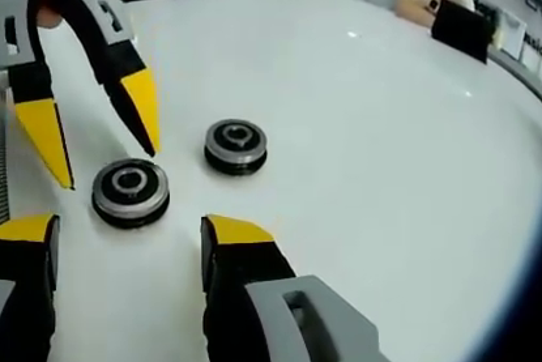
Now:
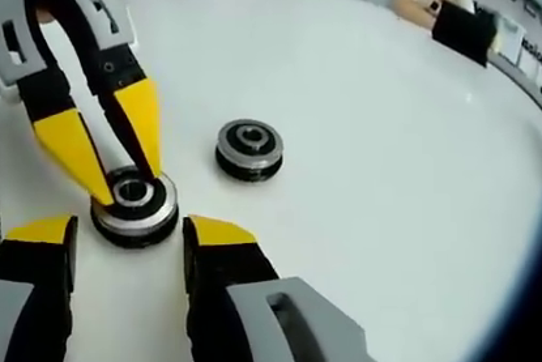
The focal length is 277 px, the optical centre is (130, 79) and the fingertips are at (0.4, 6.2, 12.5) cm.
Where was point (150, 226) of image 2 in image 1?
[144, 210]
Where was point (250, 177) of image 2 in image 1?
[235, 171]
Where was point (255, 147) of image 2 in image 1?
[239, 143]
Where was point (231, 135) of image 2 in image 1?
[218, 133]
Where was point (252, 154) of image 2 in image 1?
[237, 150]
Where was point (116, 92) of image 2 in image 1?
[122, 79]
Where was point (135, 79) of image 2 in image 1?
[137, 68]
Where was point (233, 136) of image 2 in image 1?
[219, 134]
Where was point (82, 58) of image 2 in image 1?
[90, 52]
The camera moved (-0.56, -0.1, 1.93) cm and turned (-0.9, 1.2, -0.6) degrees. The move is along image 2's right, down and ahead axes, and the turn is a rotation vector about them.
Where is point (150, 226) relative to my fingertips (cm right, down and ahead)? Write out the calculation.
Match in image 1: (144, 210)
Lens distortion: too large to triangulate
Depth ≈ 10.8 cm
Right of the camera ≈ 0.9 cm
Down from the camera ≈ 6.4 cm
Offset = (right, down, depth) − fingertips = (0.9, 6.4, 10.8) − (0.4, 6.2, 12.5) = (0.5, 0.2, -1.7) cm
Is that point where the fingertips would close? yes
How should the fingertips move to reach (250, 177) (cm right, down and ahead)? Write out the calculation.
Match in image 1: (235, 171)
Lens distortion: too large to triangulate
Depth ≈ 13.9 cm
Right of the camera ≈ 6.8 cm
Down from the camera ≈ 5.5 cm
Offset = (right, down, depth) − fingertips = (6.8, 5.5, 13.9) − (0.4, 6.2, 12.5) = (6.4, -0.7, 1.4) cm
Is that point where the fingertips would close? no
